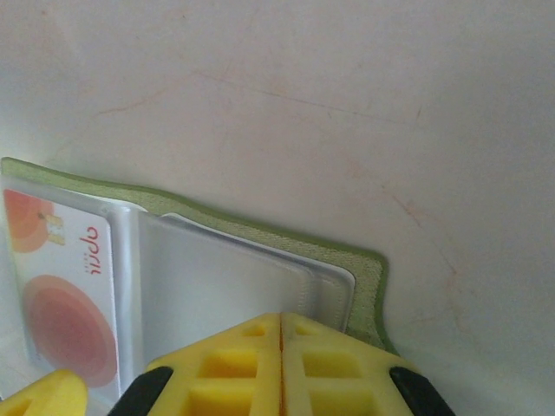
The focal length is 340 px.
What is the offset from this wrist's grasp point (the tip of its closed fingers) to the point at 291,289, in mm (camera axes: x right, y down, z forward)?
(3, -10, 4)

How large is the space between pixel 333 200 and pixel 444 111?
0.107ft

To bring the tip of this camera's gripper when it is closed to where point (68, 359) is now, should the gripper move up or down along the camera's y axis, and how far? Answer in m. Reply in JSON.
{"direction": "down", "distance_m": 0.033}

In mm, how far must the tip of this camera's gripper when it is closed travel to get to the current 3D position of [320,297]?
14

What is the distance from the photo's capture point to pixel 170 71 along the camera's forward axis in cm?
10.4

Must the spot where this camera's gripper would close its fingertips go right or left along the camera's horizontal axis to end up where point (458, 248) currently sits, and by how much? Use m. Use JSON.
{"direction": "right", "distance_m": 0.040}

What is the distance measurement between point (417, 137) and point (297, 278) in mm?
49

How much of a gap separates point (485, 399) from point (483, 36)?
0.267 ft

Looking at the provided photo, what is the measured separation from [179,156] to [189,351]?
0.063 metres

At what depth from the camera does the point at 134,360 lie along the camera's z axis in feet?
0.451

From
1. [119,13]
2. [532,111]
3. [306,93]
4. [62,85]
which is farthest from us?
[62,85]

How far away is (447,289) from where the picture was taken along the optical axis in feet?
0.261

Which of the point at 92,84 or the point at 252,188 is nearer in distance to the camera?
the point at 252,188

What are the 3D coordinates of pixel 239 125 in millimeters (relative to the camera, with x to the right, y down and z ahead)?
(-10, -23, 97)

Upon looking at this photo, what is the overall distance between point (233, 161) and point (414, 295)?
2.40 inches

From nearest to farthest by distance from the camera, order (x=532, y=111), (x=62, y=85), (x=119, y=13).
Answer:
(x=532, y=111), (x=119, y=13), (x=62, y=85)

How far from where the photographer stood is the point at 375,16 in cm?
7.3

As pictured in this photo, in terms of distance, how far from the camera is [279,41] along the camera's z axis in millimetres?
85

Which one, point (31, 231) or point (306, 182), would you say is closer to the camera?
point (306, 182)

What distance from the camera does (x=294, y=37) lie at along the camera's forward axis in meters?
0.083

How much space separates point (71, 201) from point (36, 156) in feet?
0.165

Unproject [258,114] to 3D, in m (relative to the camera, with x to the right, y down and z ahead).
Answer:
(-0.005, -0.025, 0.093)

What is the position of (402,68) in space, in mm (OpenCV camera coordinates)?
(27, -30, 73)

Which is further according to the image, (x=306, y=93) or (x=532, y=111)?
(x=306, y=93)

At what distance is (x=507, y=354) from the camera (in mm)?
76

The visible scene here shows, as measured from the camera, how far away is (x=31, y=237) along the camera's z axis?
0.446 ft

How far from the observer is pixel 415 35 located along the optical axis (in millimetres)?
70
